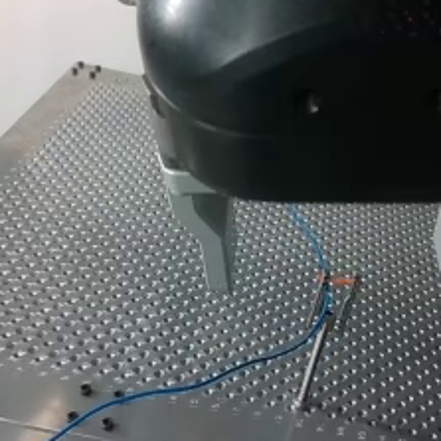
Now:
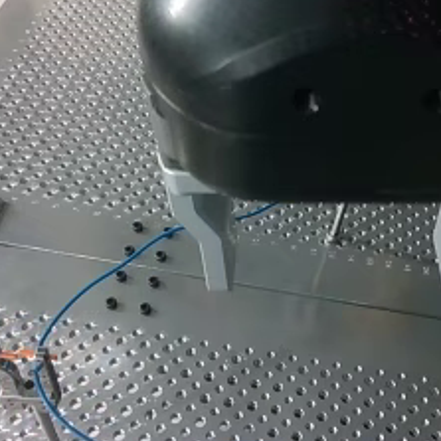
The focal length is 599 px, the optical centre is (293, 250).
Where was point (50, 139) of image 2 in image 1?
[5, 293]
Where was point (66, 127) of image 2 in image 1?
[24, 281]
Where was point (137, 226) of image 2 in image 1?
[85, 389]
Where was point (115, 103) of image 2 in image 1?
[80, 257]
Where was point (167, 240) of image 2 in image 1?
[117, 406]
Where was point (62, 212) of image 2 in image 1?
[4, 372]
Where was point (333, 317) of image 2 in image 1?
out of view
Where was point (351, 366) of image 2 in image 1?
out of view
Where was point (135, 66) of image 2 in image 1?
[105, 221]
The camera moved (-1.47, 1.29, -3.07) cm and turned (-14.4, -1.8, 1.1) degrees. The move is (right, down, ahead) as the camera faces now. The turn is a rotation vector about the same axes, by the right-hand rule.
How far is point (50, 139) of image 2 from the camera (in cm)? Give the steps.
Match in image 1: (5, 293)
Lens distortion: small
Corrected for the turn = (5, 293) rotated by (14.4, 1.8, -1.1) degrees = (24, 147)
Parallax in x = 24 − 50 = -26 px
Pixels from centre = 24 − 293 = -269 px
Depth = (focal length × move right − pixels from centre × move ahead) / parallax = (599 × (-1.47) − (-269) × (-3.07)) / (-26) = (-880.53 − 825.83) / (-26) = -1706.36 / (-26) = 65.6 cm
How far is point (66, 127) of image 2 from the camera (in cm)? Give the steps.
Match in image 1: (24, 281)
Lens distortion: small
Corrected for the turn = (24, 281) rotated by (14.4, 1.8, -1.1) degrees = (41, 134)
Parallax in x = 41 − 66 = -25 px
Pixels from centre = 41 − 293 = -252 px
Depth = (focal length × move right − pixels from centre × move ahead) / parallax = (599 × (-1.47) − (-252) × (-3.07)) / (-25) = (-880.53 − 773.64) / (-25) = -1654.17 / (-25) = 66.2 cm
